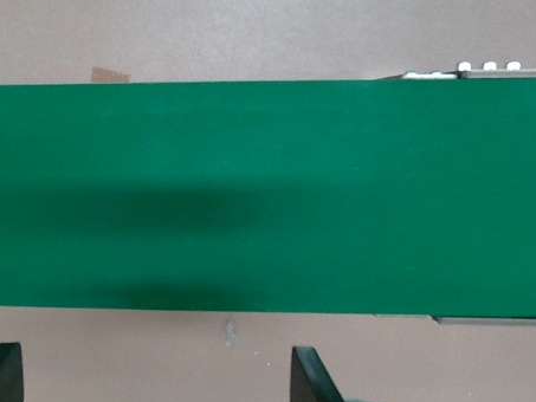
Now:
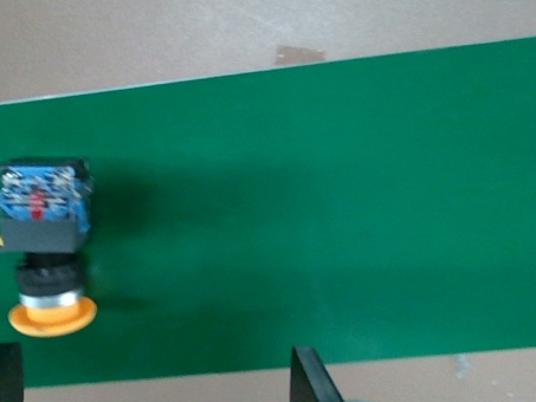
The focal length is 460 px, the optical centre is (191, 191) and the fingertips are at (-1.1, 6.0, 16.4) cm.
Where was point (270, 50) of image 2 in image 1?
[86, 69]
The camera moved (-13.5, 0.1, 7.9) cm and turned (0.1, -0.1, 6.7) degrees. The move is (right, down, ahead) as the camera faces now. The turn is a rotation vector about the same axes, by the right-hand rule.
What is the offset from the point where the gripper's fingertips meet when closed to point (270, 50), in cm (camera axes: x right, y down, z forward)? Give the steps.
Match in image 1: (86, 69)
Lens distortion: small
Corrected for the turn = (86, 69) rotated by (-0.1, 0.1, -6.7) degrees = (73, 83)
Parallax in x = 73 - 270 = -197 px
Pixels from centre = 73 - 191 = -118 px
Depth = (focal length · move right - pixels from centre · move ahead) / parallax = (460 · (-13.5) - (-118) · 7.9) / (-197) = (-6210 - (-932.2)) / (-197) = -5277.8 / (-197) = 26.8 cm
Right of the camera = (x - centre x) · depth / focal length = (270 - 191) · 26.8 / 460 = 4.6 cm
Down from the camera = (y - centre y) · depth / focal length = (50 - 191) · 26.8 / 460 = -8.2 cm
From the fingertips = (right, down, depth) - fingertips = (4.6, -8.2, 26.8) - (-1.1, 6.0, 16.4) = (5.7, -14.2, 10.4) cm
Is that point where the fingertips would close? no
